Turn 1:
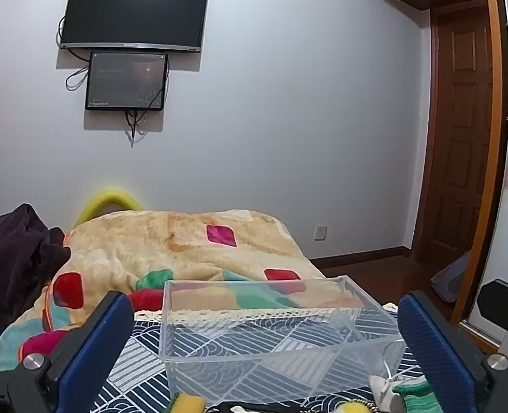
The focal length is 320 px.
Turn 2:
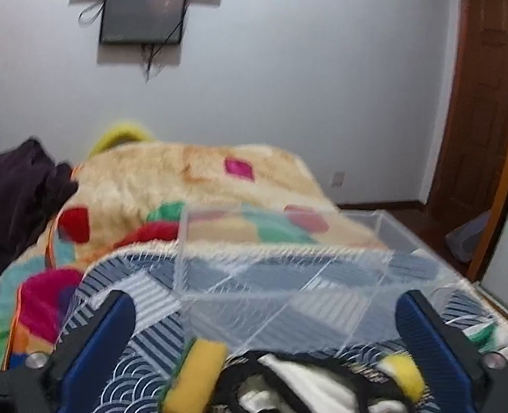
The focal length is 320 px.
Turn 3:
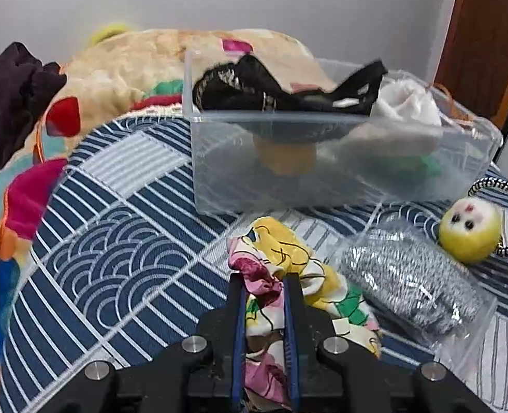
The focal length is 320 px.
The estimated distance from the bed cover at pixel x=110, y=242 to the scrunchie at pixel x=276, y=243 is 0.1 m.
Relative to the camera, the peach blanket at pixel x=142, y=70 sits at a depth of 0.6 m.
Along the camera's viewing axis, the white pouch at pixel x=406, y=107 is 0.2 m out.
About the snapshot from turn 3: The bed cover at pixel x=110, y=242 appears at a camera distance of 0.2 m.
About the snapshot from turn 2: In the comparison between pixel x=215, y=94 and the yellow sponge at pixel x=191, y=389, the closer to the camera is the yellow sponge at pixel x=191, y=389.
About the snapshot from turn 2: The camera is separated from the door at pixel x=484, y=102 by 1.6 m.
